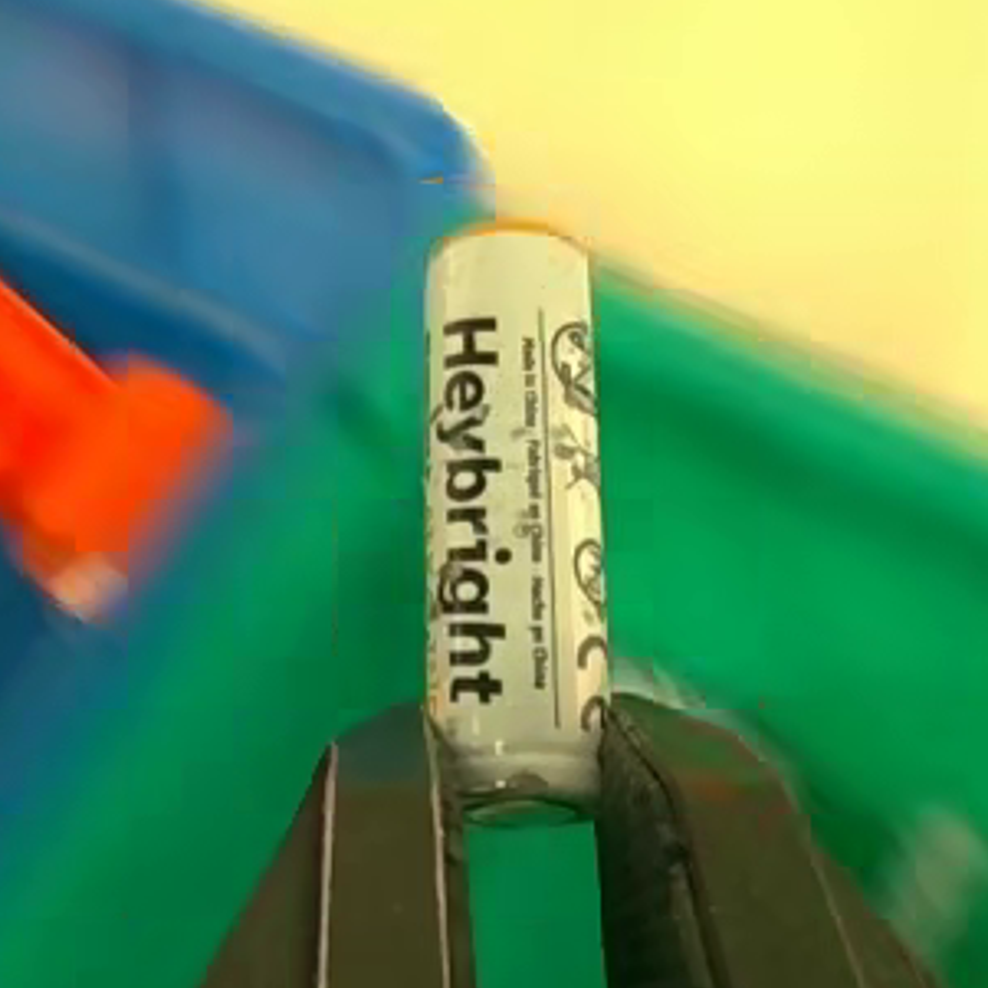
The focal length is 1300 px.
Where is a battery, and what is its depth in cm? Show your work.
Pixel: (510, 510)
Edges: (428, 518), (602, 515)
Size in the image = sqrt((602 - 428)^2 + (518 - 515)^2) = 174 px
Real size ≈ 1.3 cm
Distance = focal length * real size / size in the image = 1300 * 1.3 / 174 = 9.7 cm
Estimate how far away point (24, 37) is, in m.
0.234
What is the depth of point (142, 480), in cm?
19.6
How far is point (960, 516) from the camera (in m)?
0.144
